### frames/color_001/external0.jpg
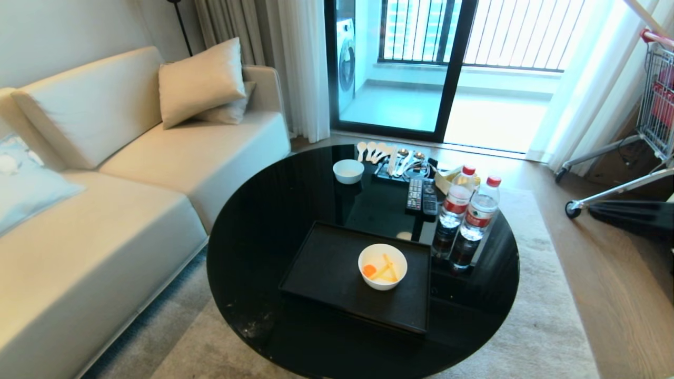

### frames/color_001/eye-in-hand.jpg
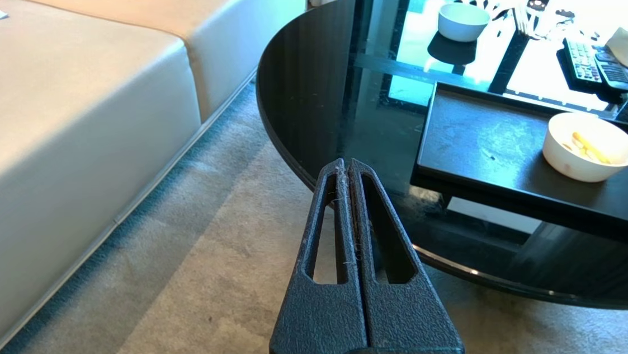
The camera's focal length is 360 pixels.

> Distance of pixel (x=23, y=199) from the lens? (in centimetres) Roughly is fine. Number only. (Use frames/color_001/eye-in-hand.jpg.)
57
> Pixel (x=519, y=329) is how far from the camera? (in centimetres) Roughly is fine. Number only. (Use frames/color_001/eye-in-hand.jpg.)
80
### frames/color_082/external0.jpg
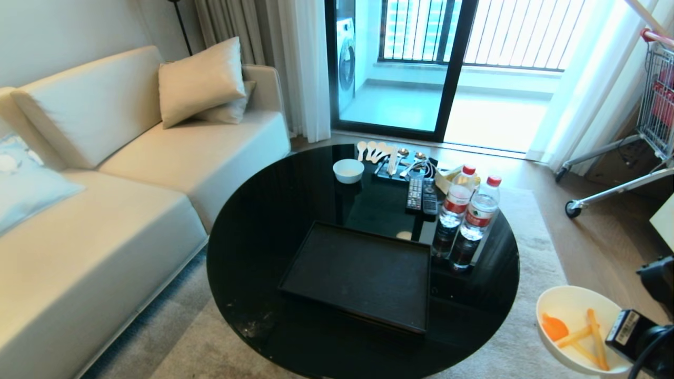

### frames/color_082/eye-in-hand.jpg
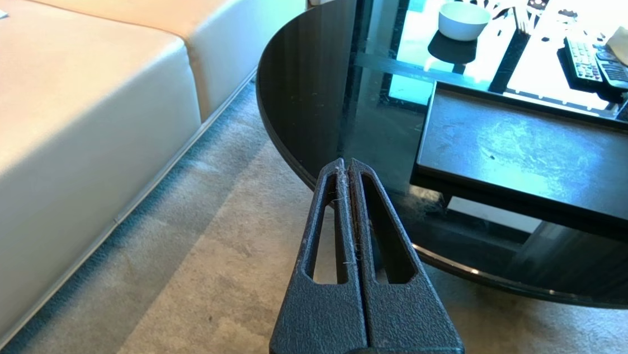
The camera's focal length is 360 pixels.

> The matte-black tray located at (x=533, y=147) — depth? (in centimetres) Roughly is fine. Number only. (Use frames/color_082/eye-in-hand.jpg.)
58
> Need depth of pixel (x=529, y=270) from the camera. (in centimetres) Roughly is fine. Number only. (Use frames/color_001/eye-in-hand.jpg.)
43
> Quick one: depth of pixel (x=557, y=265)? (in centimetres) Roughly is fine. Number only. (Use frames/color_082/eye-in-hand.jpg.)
43
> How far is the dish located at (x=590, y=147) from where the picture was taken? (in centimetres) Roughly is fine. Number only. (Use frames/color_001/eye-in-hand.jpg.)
56
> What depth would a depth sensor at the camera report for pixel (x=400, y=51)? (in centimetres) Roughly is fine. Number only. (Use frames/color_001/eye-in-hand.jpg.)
80
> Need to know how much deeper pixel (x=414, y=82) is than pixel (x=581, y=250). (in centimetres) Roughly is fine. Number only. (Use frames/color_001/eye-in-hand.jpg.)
27
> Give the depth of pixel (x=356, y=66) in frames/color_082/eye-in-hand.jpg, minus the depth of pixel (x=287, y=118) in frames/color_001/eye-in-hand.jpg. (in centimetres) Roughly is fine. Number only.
13
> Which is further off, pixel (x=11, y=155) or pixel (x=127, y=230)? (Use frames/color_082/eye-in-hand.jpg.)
pixel (x=127, y=230)
